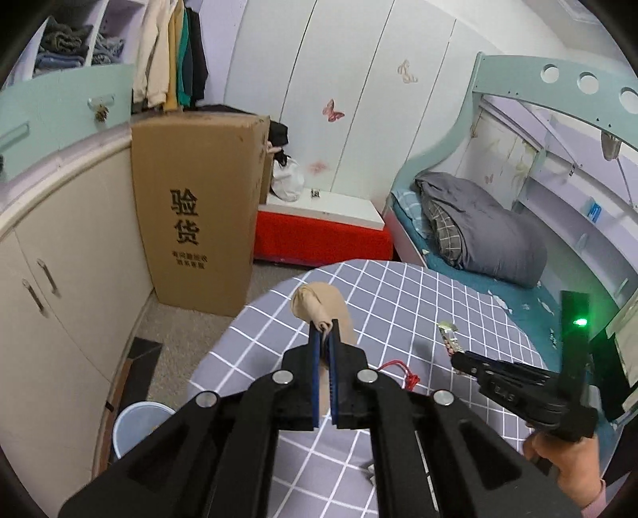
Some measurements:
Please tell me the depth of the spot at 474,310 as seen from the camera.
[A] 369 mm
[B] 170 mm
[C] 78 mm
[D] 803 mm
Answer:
[A] 369 mm
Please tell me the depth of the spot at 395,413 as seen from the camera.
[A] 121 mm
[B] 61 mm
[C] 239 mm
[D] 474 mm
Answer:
[B] 61 mm
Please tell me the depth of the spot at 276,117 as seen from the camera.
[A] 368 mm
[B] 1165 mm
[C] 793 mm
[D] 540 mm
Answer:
[B] 1165 mm
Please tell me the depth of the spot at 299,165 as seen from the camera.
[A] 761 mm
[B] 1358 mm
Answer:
[B] 1358 mm
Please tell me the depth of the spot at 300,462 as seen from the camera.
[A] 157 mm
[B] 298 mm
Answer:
[A] 157 mm
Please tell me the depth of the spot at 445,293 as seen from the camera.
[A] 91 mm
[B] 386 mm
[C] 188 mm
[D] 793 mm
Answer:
[B] 386 mm
